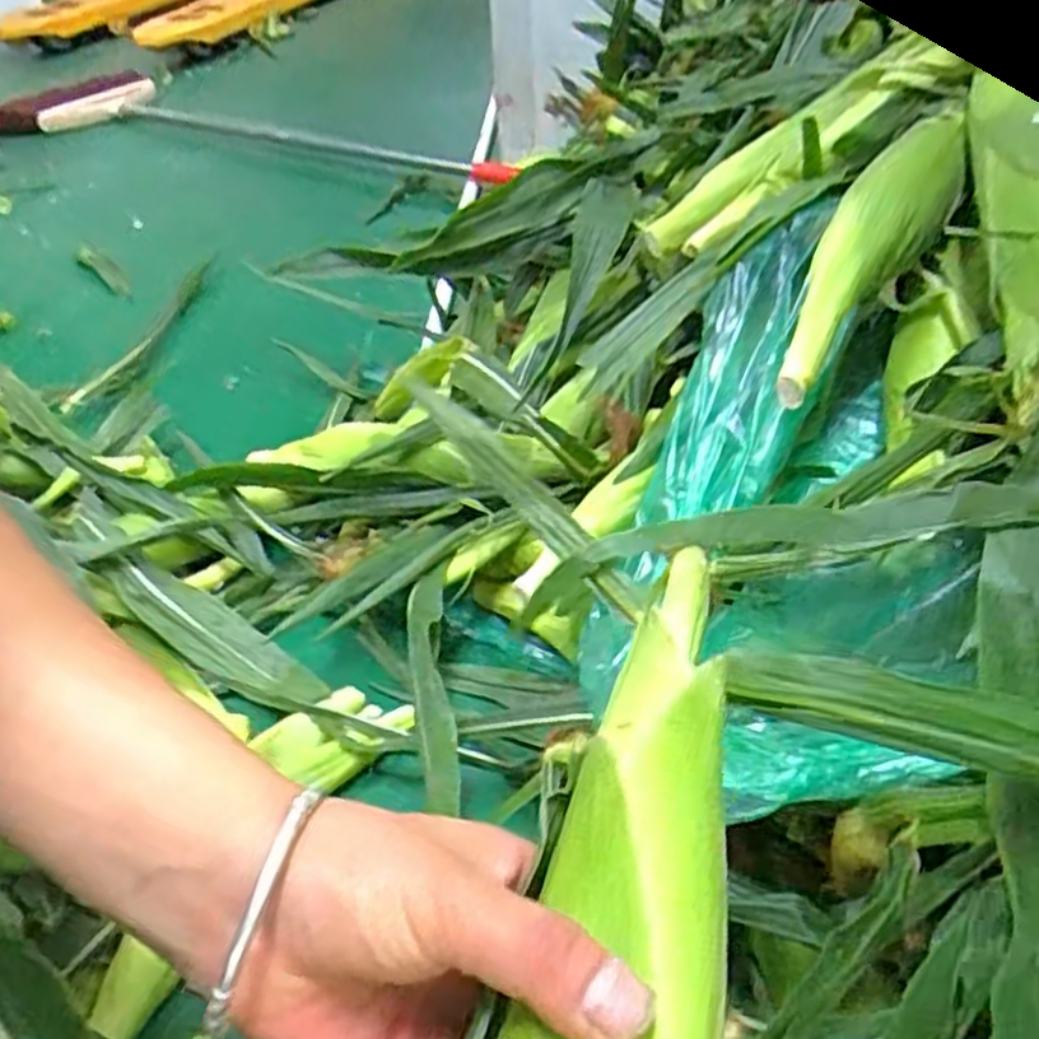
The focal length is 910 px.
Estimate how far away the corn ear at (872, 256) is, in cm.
47.2
